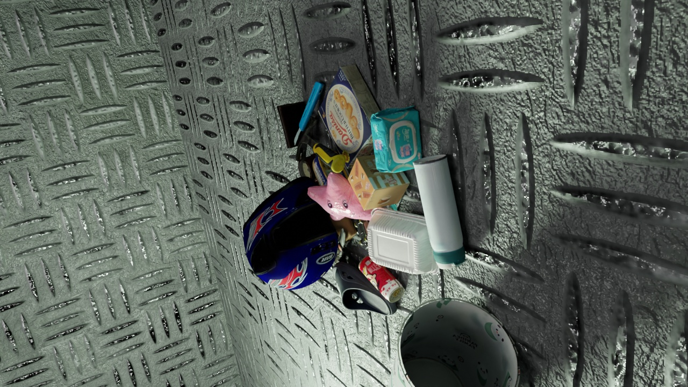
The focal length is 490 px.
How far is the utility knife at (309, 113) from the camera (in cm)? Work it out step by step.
Edges: (320, 82), (294, 145)
Physical size across the view ≈ 18.6 cm
Apparent size = sqrt((320 - 294)^2 + (145 - 82)^2) = 68 px
Depth = focal length * physical size / apparent size = 490 * 18.6 / 68 = 134.0 cm
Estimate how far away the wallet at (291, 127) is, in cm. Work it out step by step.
Edges: (292, 103), (292, 147)
Physical size across the view ≈ 12.7 cm
Apparent size = 147 - 103 = 44 px
Depth = focal length * physical size / apparent size = 490 * 12.7 / 44 = 141.4 cm
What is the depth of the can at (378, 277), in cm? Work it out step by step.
Edges: (362, 258), (400, 299)
Physical size across the view ≈ 14.2 cm
Apparent size = sqrt((400 - 362)^2 + (299 - 258)^2) = 56 px
Depth = focal length * physical size / apparent size = 490 * 14.2 / 56 = 124.2 cm
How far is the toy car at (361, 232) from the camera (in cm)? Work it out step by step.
Edges: (361, 220), (360, 246)
Physical size across the view ≈ 6.6 cm
Apparent size = sqrt((361 - 360)^2 + (246 - 220)^2) = 26 px
Depth = focal length * physical size / apparent size = 490 * 6.6 / 26 = 124.4 cm
